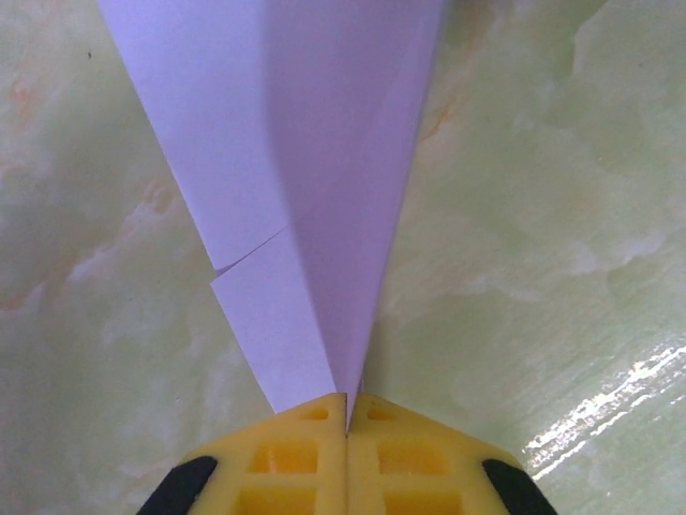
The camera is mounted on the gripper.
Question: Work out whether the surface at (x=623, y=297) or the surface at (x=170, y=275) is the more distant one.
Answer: That's the surface at (x=170, y=275).

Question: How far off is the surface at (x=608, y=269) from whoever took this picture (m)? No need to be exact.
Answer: The camera is 0.10 meters from the surface at (x=608, y=269).

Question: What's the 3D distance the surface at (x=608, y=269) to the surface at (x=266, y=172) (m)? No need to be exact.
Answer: It's about 0.09 meters.

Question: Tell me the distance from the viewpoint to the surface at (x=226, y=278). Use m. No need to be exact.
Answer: About 0.12 meters.

